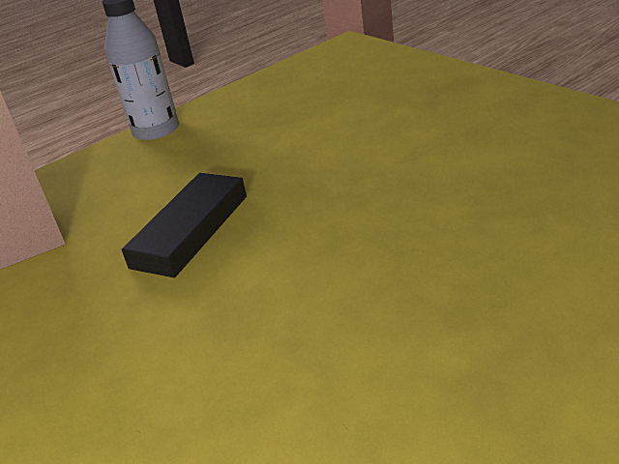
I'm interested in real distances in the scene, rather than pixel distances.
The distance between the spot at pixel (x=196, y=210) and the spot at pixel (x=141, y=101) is 20.6 cm.
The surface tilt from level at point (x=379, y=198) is 0 deg.
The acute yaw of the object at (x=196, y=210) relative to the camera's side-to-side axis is 65 deg.
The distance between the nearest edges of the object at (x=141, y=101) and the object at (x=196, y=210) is 14.1 cm.
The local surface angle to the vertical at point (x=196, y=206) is 90 deg.
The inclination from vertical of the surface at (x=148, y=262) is 0 deg.
